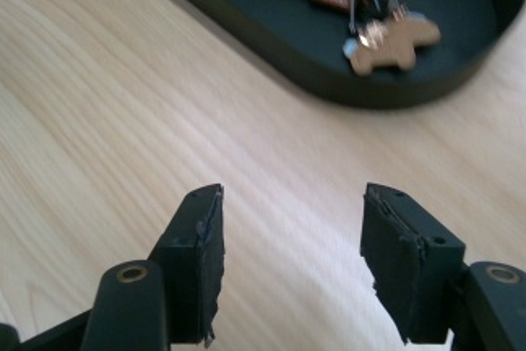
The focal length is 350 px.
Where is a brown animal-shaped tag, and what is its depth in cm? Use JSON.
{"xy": [390, 39], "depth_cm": 21.7}
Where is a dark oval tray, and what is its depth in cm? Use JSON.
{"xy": [471, 15], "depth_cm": 22.3}
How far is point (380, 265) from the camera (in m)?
0.087
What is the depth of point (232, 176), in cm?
19.6
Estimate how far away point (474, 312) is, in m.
0.063
